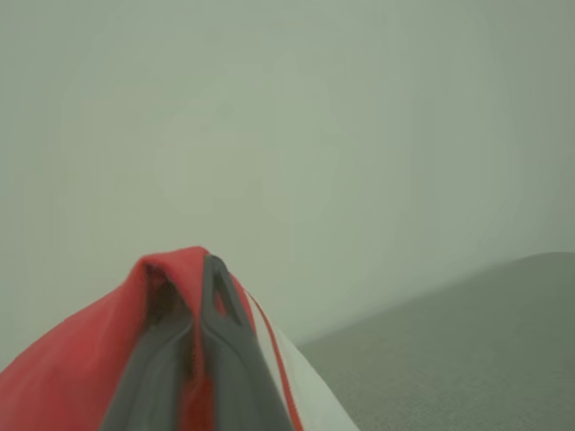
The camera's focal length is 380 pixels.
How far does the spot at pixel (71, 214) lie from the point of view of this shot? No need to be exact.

The depth is 0.36 m.

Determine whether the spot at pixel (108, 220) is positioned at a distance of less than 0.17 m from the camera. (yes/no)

No.

